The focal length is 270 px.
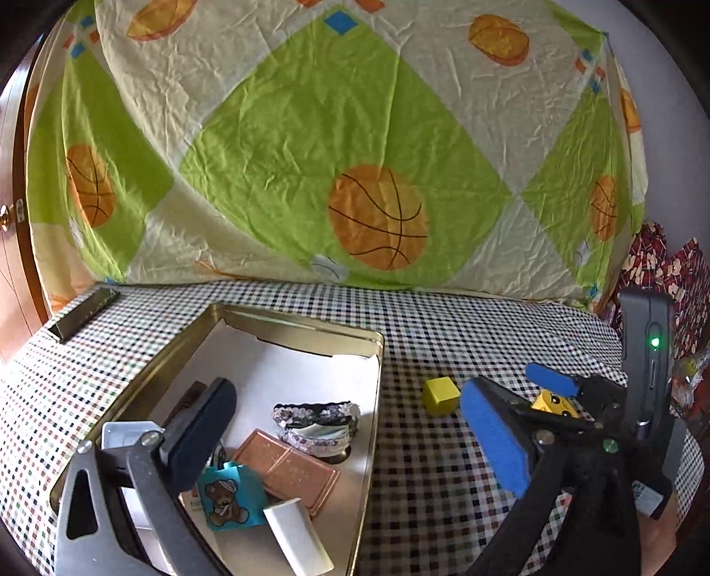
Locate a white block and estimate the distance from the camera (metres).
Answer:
[297, 531], 0.098 metres

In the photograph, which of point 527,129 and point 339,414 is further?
point 527,129

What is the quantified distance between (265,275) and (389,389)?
280mm

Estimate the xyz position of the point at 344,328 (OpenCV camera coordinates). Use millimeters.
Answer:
(-2, 26, 273)

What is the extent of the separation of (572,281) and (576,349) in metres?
0.21

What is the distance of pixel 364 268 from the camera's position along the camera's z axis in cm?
42.0

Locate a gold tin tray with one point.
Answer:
(372, 400)

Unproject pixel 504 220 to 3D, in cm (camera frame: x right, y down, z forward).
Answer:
(26.7, -14.0, 38.8)

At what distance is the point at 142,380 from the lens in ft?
0.58

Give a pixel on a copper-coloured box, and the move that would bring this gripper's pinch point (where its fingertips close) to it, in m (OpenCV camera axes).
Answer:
[288,469], offset (-0.039, 0.079, 0.027)

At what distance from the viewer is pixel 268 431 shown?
20.2cm

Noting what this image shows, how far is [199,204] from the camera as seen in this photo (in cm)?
35.1

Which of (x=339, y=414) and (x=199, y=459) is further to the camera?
(x=339, y=414)

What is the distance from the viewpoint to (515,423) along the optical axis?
6.9cm

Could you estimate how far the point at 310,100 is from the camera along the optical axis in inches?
11.05

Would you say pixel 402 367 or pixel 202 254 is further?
pixel 202 254

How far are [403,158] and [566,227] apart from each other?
1.228 feet

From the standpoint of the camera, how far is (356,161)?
1.081ft

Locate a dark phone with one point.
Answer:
(84, 314)

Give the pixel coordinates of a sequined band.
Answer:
(314,421)

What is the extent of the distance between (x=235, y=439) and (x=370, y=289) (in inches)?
13.31

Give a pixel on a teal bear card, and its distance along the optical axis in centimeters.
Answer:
[229,496], 11.4 centimeters

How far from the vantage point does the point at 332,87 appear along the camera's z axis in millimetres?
274
